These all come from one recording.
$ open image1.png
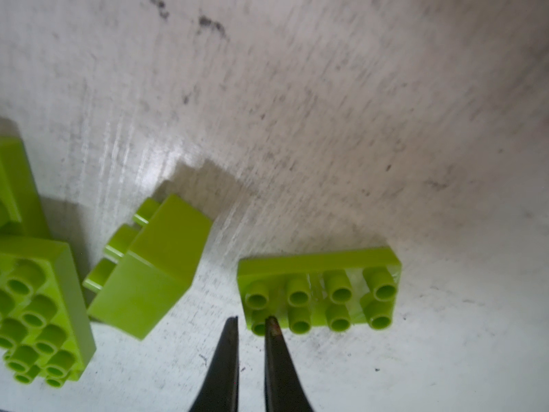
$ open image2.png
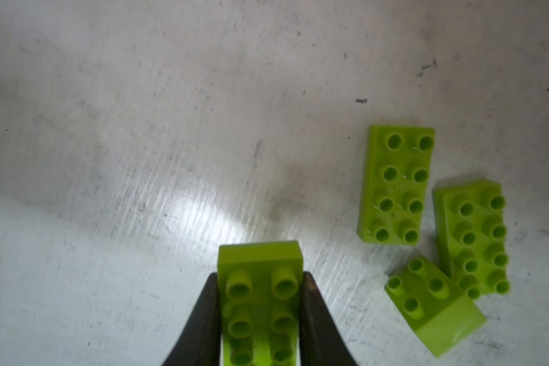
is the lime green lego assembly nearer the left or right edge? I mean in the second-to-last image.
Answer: Left.
